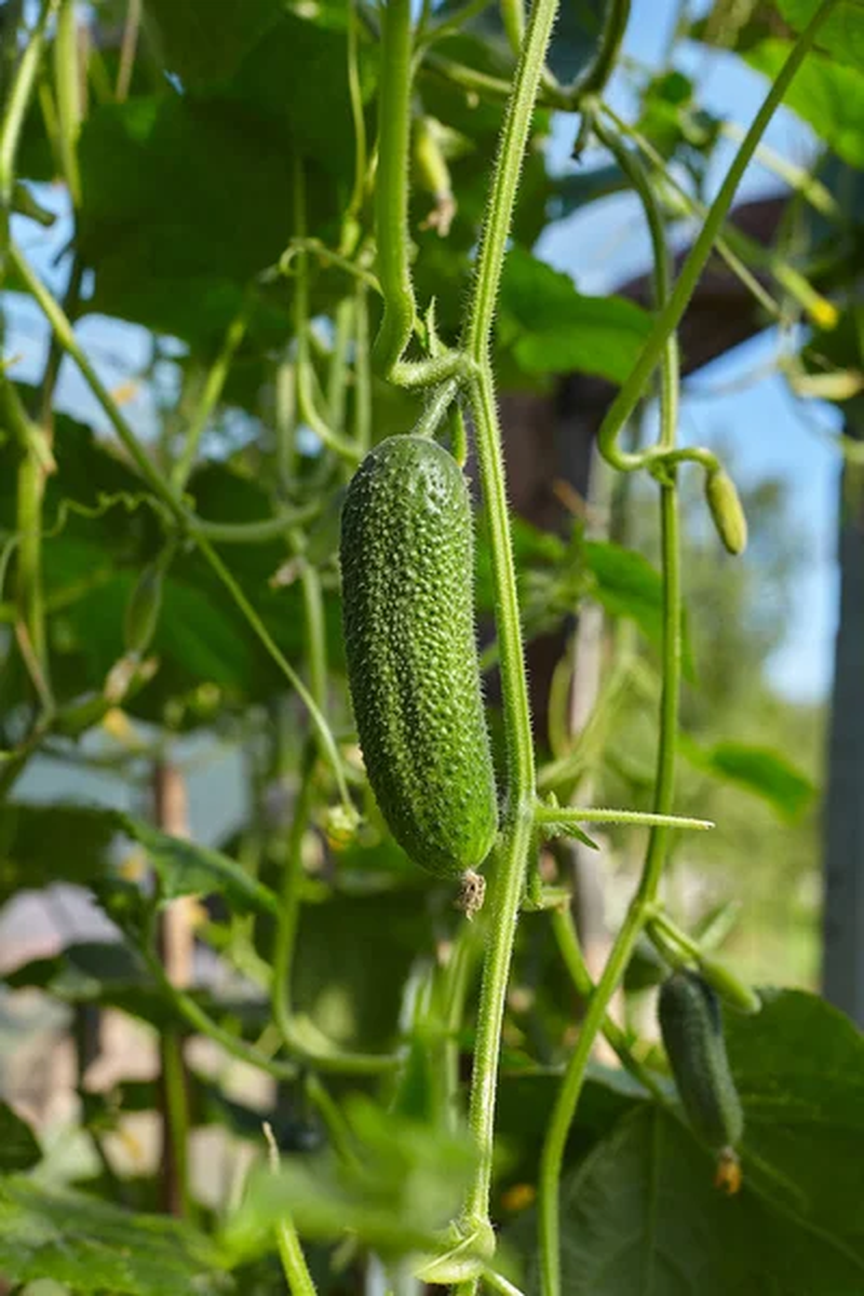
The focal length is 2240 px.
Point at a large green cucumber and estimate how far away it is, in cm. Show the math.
Position in the image: (417, 655)
Edge pixels: (396, 439), (443, 875)
Size in the image = √((443 - 396)² + (875 - 439)²) = 439 px
Real size ≈ 10.8 cm
Depth = focal length × real size / size in the image = 2240 × 10.8 / 439 = 55.1 cm
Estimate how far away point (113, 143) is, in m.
0.808
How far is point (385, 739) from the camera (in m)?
0.547
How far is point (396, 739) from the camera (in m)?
0.546
